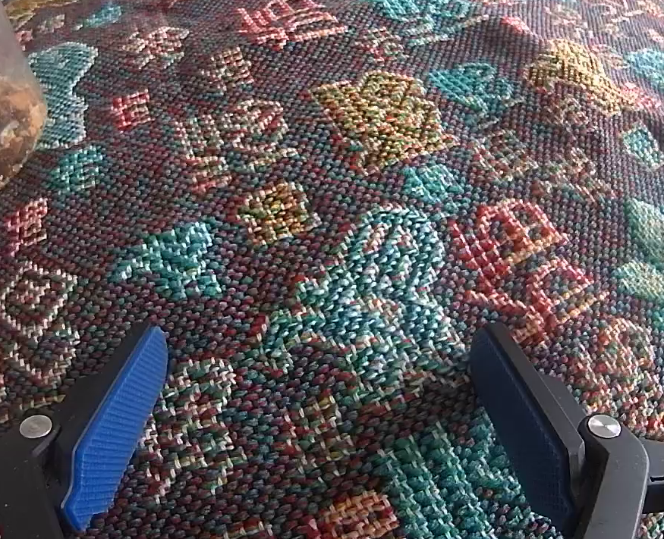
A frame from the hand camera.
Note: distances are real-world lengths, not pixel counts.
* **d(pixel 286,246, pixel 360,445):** 0.061 m.
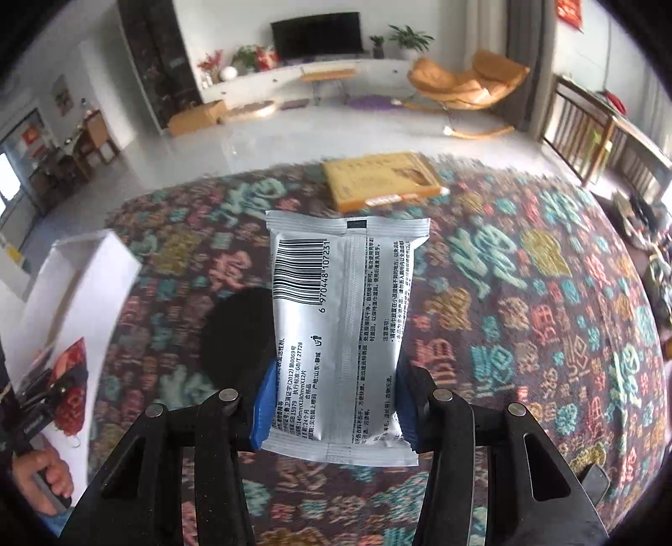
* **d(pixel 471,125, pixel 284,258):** 2.283 m.
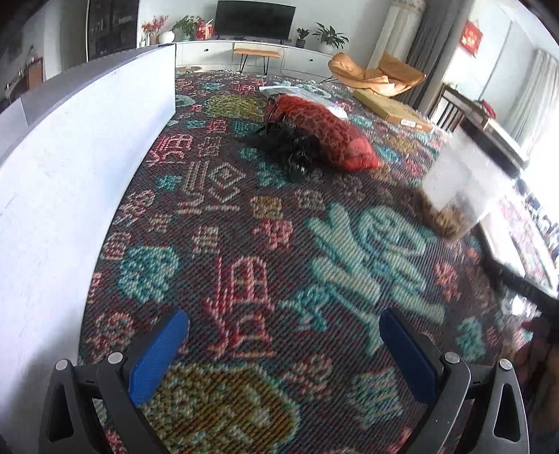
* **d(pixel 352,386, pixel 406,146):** 0.360 m.
